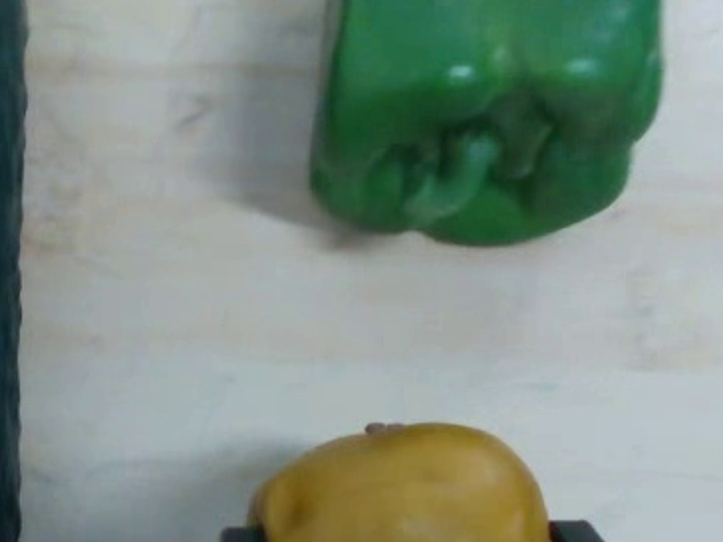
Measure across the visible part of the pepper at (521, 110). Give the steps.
Actual size ≈ 6.1 cm
Endpoints: (318, 110), (656, 110)
Size in the image = 656 − 318 = 338 px
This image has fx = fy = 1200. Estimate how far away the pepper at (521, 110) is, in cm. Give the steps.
Distance = focal length × actual size / size in the image = 1200 × 6.1 / 338 = 21.7 cm
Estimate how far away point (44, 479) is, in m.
0.251
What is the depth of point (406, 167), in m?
0.237
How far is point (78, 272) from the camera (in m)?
0.264
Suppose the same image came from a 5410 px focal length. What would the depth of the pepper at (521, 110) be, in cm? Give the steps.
Distance = focal length × actual size / size in the image = 5410 × 6.1 / 338 = 97.6 cm
